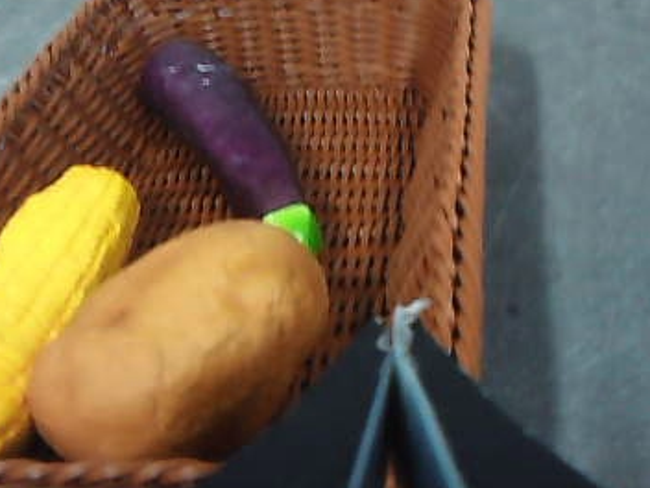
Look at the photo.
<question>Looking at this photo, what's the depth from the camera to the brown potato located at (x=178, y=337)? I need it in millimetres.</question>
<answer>229 mm</answer>
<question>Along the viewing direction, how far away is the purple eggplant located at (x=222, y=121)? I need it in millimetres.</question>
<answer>333 mm</answer>
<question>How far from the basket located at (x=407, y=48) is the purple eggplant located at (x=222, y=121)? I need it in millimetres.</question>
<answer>113 mm</answer>
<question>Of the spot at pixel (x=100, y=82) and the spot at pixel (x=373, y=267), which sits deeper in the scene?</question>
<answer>The spot at pixel (x=100, y=82)</answer>
